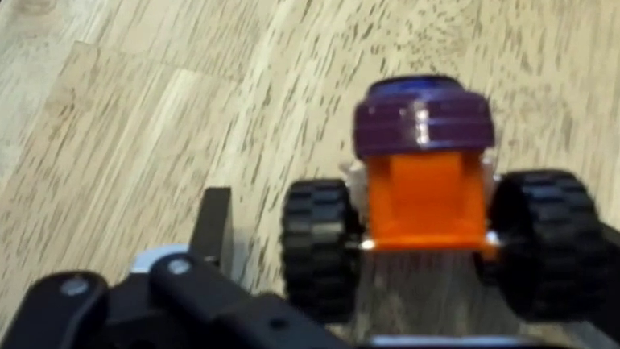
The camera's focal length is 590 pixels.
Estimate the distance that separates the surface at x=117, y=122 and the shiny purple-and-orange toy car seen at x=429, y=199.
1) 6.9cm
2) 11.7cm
2
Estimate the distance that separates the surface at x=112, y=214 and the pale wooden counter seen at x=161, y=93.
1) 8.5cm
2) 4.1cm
2
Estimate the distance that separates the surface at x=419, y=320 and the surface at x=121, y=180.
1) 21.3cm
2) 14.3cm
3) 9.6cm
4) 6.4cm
3
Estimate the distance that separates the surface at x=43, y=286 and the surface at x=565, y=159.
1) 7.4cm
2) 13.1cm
2
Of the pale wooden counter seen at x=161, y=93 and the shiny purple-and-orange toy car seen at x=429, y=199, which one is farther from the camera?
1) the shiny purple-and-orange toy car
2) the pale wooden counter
2
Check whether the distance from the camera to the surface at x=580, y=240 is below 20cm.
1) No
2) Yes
2
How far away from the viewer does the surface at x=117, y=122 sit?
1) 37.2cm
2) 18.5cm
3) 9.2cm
2
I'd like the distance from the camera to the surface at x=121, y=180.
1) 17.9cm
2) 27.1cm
1
